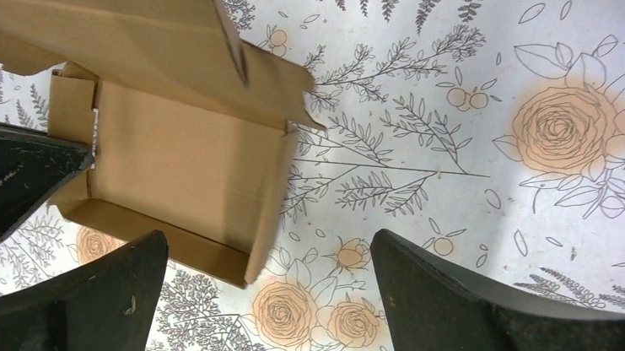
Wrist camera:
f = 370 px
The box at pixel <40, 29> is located 12 cm from the end effector's fingertips.
